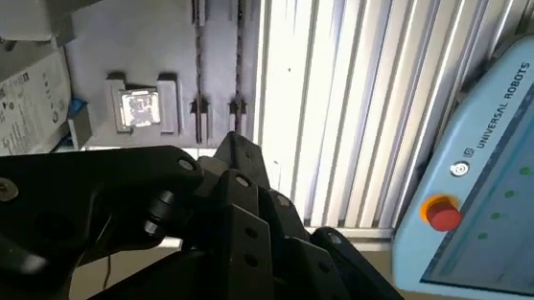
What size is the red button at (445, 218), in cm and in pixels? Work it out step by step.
True size ≈ 3.2 cm
Opposite edges: (432, 205), (455, 228)
Apparent size = sqrt((455 - 432)^2 + (228 - 205)^2) = 33 px
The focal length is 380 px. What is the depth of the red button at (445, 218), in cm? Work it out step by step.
Distance = focal length * true size / apparent size = 380 * 3.2 / 33 = 36.8 cm
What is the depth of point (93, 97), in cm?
35.7
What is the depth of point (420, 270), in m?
0.427
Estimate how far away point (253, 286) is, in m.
0.075
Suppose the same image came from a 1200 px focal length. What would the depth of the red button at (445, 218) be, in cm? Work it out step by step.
Distance = focal length * true size / apparent size = 1200 * 3.2 / 33 = 116.4 cm
